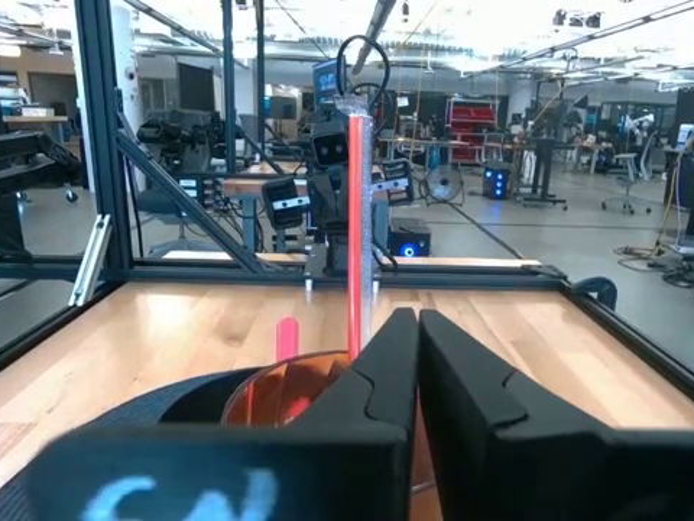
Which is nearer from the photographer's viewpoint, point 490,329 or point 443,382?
point 443,382

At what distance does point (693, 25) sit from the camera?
4.049m

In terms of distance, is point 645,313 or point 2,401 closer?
point 2,401

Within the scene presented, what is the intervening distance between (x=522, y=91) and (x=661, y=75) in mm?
1423

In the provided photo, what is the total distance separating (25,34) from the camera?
368.3 cm

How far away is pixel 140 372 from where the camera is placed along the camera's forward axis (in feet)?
1.639

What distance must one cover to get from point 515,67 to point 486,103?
44.5 centimetres

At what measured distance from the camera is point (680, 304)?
9.434ft

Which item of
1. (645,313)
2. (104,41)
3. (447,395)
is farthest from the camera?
(645,313)

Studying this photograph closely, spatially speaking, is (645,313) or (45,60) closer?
(645,313)

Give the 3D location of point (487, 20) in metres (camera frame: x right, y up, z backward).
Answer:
(1.286, 2.176, -4.126)

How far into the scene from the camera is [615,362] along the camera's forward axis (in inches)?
20.64

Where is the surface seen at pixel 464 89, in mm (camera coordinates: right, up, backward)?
(1126, 1630, -4349)

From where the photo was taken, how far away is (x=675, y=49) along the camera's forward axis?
419.9 cm

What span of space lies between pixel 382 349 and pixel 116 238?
772 millimetres

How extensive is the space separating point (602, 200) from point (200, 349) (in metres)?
4.921

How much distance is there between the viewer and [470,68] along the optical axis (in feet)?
13.993

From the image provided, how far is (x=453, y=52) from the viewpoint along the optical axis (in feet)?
13.818

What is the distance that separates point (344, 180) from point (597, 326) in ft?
1.312

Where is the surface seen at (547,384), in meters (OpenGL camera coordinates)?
(0.211, -0.130, -0.479)

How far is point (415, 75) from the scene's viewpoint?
14.068 ft

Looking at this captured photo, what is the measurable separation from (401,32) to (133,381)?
4.302 metres

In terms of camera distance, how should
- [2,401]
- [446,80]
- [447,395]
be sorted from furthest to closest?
[446,80]
[2,401]
[447,395]
